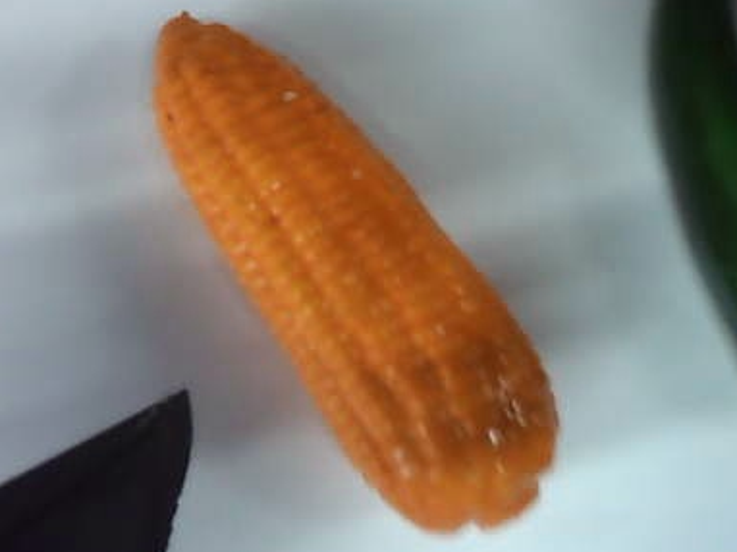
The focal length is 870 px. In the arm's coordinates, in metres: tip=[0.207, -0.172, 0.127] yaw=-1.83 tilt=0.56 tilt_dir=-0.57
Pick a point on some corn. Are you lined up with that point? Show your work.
Corn: at (423, 375)
Going straight down, the gripper lands at: (449, 413)
Offset right in the picture ≈ -0.005 m
Offset up in the picture ≈ 0.008 m
Picture right, in the arm's axes = (cos(yaw), sin(yaw)) = (cos(-1.83), sin(-1.83)) = (-0.256, -0.967)
Picture up, in the arm's axes = (-sin(yaw), cos(yaw)) = (0.967, -0.256)
Move = offset right × picture right + offset up × picture up = -0.005 × (-0.256, -0.967) + 0.008 × (0.967, -0.256) = (0.009, 0.003) m
Target = tip + move = (0.207, -0.172) + (0.009, 0.003) = (0.216, -0.169) m
Distance to move = √(0.009² + 0.003²) = 0.009 m
Lined up (within 0.02 m)? 0.009 < 0.02, so yes
